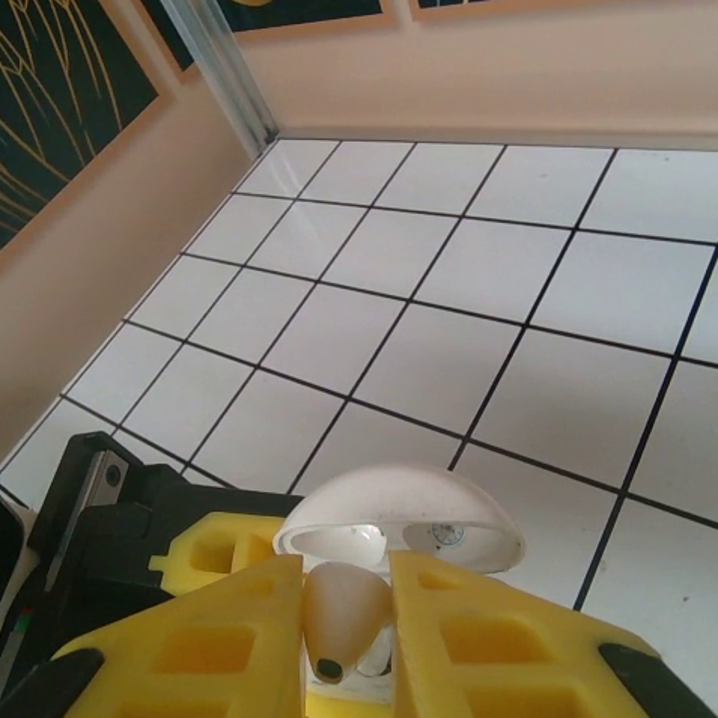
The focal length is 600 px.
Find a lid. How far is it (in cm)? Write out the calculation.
Location: (368, 512)
Opposite edges: (284, 523), (508, 516)
Size in the image = √((508 - 284)² + (523 - 516)²) = 224 px
Actual size ≈ 4.2 cm
Depth = focal length × actual size / size in the image = 600 × 4.2 / 224 = 11.2 cm
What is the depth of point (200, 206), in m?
0.718
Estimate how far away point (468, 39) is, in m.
0.548
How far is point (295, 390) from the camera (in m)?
0.480
